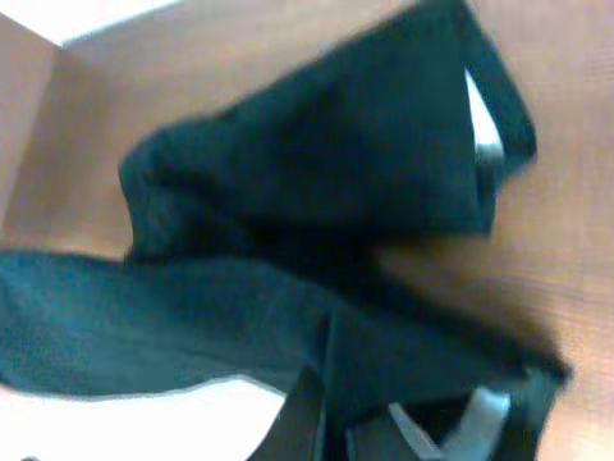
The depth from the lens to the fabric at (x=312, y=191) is 42 centimeters.
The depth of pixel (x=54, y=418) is 61 centimeters.
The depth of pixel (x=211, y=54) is 60 centimeters.
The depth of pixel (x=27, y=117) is 90 centimeters.
